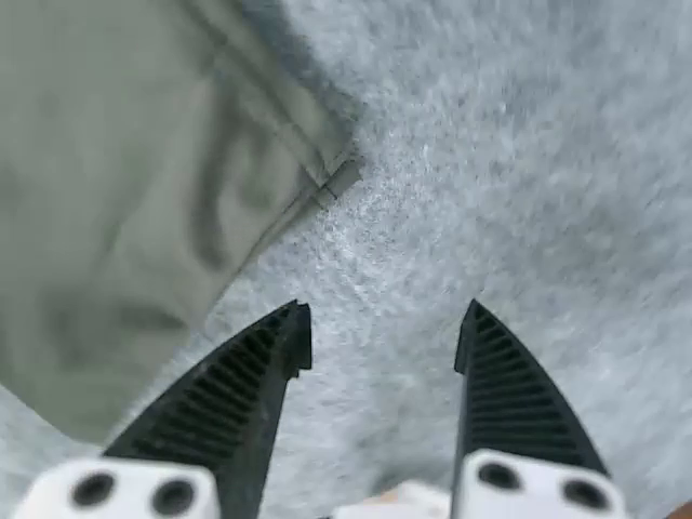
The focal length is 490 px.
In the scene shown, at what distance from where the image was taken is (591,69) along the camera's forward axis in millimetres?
170

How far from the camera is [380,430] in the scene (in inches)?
8.81

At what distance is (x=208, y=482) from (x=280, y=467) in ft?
0.573

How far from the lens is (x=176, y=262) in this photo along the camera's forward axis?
205 millimetres

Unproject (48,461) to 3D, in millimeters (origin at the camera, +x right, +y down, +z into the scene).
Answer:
(-147, 105, 247)

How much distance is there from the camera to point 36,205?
20.2 cm

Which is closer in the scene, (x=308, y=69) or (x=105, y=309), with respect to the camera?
(x=308, y=69)

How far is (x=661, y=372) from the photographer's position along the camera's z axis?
0.203m

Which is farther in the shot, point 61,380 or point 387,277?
point 61,380

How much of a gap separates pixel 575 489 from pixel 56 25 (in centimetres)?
20.9

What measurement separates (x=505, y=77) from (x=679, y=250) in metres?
0.094

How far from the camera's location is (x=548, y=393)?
9.6cm

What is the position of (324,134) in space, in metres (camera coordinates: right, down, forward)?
(-0.006, -0.044, 0.184)

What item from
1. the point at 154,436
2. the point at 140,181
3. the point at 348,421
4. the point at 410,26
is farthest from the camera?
the point at 348,421

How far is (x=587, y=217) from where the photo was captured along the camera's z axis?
0.185m

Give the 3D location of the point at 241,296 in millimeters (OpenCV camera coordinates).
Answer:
(-42, 19, 208)

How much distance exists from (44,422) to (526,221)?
240mm

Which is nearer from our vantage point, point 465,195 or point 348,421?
point 465,195

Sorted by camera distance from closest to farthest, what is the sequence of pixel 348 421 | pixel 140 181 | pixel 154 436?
pixel 154 436
pixel 140 181
pixel 348 421

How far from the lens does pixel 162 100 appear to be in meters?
0.184

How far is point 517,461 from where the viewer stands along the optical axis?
7.8 centimetres

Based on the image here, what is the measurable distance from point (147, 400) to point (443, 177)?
0.167m

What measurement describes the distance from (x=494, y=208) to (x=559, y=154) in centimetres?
2.9
